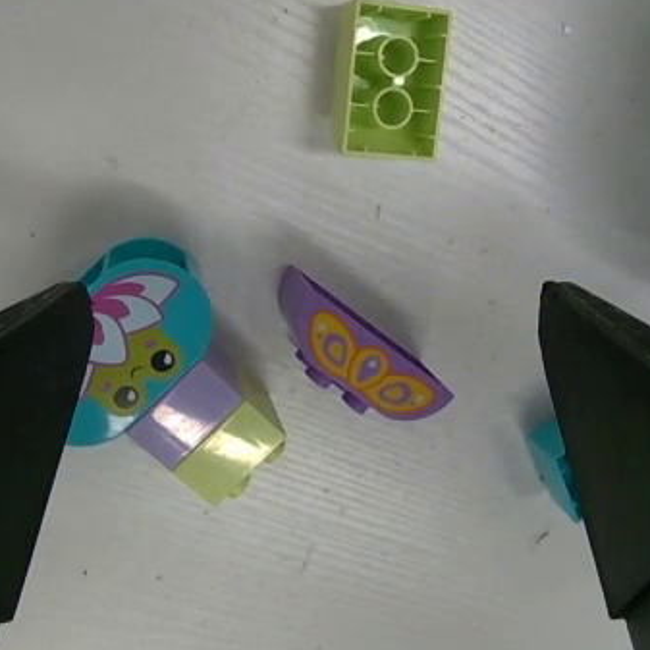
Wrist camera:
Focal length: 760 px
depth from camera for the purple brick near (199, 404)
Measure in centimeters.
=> 22.8 centimeters.
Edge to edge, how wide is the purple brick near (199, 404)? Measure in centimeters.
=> 1.7 centimeters.
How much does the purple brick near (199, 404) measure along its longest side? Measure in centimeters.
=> 3.5 centimeters.
